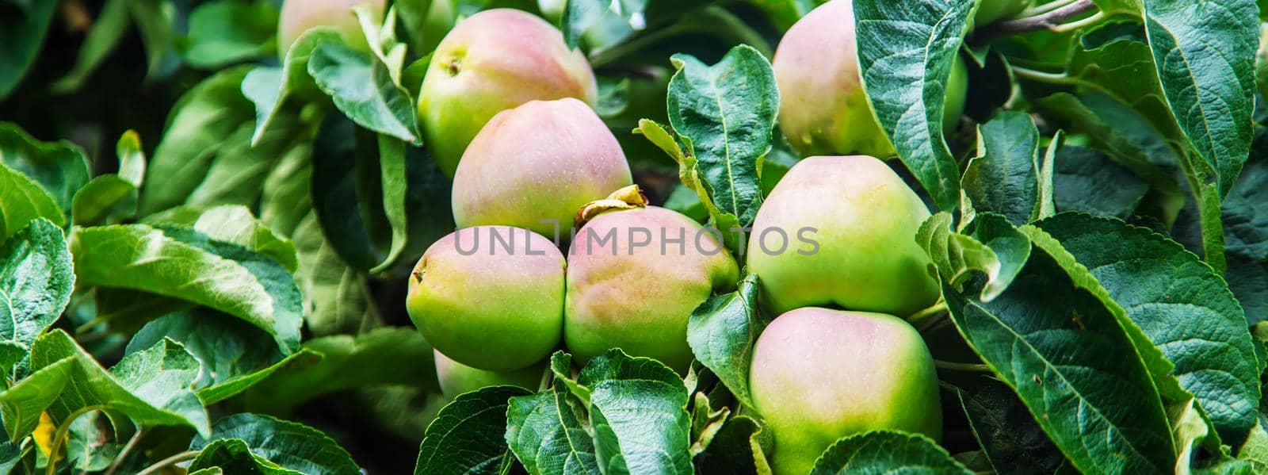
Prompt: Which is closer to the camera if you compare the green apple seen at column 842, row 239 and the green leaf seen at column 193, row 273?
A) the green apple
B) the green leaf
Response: A

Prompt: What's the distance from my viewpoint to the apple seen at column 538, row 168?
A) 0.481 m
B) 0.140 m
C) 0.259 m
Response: A

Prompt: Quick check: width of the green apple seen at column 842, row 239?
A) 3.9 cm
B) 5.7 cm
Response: B

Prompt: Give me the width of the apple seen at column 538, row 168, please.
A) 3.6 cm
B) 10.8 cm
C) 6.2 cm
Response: C

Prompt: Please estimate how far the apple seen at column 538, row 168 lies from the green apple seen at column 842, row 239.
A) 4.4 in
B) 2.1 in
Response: A

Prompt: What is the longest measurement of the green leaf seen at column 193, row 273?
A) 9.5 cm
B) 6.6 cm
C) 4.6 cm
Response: A

